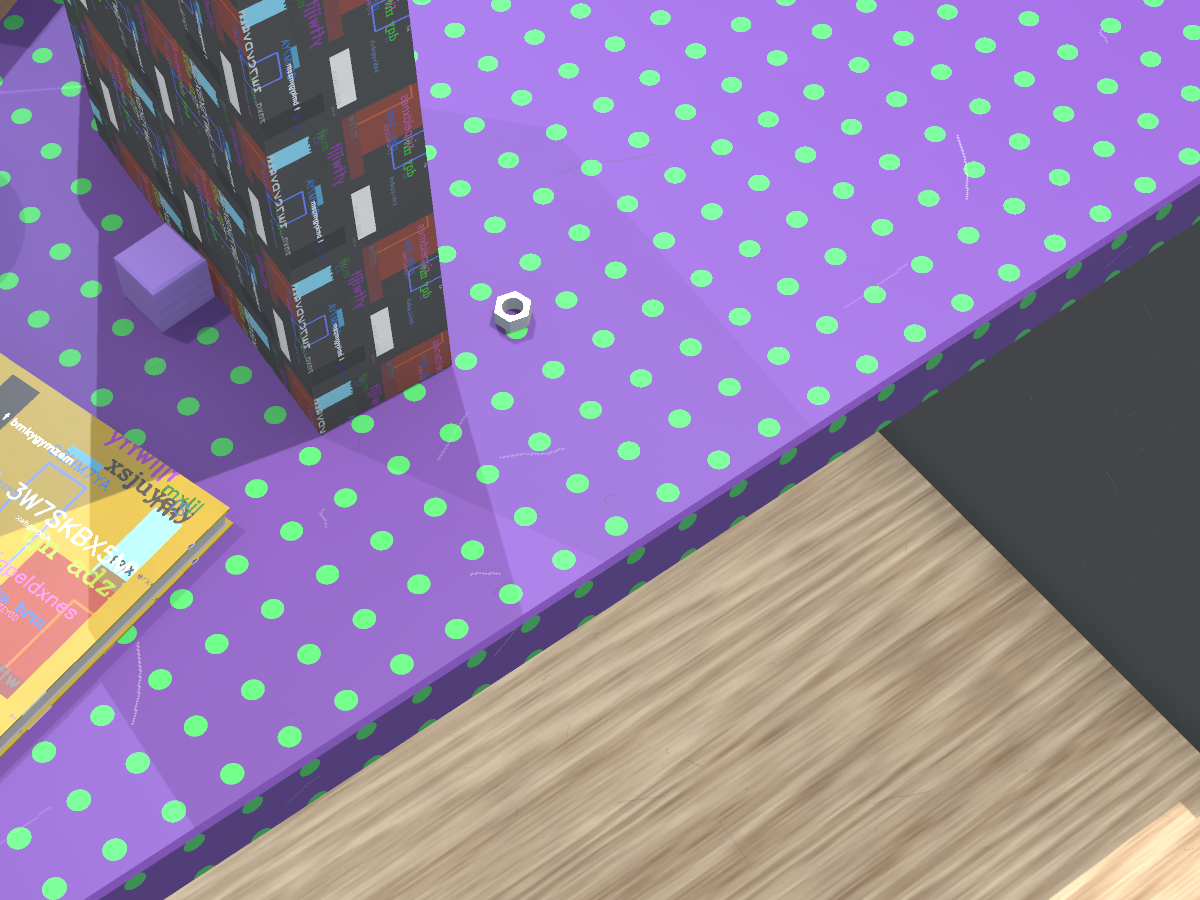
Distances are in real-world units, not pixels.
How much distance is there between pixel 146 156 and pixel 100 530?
6.00 inches

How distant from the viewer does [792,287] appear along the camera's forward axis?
1.065 meters

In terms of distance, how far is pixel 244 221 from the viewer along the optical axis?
0.974 meters

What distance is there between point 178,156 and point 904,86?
0.296 meters

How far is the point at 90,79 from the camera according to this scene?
1.082 metres

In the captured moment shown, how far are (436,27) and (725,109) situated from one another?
126 millimetres

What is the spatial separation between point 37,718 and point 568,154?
30.9cm

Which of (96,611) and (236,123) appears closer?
(236,123)

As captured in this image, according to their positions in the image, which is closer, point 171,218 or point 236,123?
point 236,123

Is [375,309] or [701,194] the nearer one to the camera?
[375,309]

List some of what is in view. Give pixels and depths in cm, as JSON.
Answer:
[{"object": "nut", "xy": [509, 304], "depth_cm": 106.1}]

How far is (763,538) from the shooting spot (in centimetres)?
179.4

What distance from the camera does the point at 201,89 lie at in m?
0.936

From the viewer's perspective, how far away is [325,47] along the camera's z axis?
0.883m

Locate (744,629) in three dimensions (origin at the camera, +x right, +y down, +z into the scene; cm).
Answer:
(9.0, 11.2, 175.6)

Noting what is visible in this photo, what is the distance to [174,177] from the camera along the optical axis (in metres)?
1.036

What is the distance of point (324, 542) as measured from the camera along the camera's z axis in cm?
100.6

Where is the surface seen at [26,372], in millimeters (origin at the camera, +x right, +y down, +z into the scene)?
(-212, -29, 1040)
